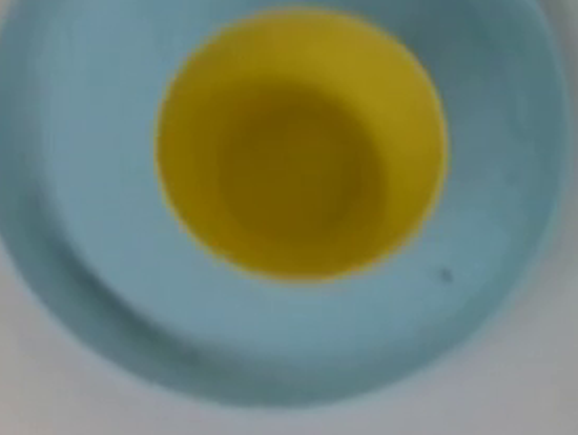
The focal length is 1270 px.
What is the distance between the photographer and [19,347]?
40.5cm

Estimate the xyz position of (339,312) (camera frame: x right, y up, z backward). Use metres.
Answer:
(0.016, -0.030, -0.405)

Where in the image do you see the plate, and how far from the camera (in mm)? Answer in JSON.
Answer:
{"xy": [72, 97], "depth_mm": 405}

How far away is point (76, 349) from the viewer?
405 mm

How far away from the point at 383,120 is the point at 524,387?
0.317 feet

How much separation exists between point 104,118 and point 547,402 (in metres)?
0.17

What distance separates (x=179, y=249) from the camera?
40.5cm

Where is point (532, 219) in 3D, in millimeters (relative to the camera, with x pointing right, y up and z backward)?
(79, -1, -408)

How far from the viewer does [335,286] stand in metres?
0.41

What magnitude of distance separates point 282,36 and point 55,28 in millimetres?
72

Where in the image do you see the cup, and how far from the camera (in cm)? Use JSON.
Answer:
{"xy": [297, 141], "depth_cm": 40.3}

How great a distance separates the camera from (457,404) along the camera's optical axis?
0.41 metres

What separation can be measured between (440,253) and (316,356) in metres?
0.05

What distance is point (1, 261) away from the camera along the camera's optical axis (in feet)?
1.33

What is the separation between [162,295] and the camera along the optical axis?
15.88 inches

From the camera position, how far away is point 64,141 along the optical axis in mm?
404
